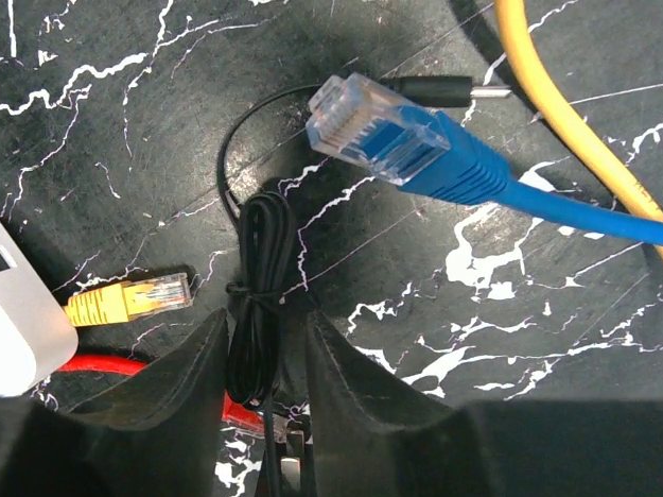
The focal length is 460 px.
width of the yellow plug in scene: 1.3 cm
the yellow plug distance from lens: 15.4 cm
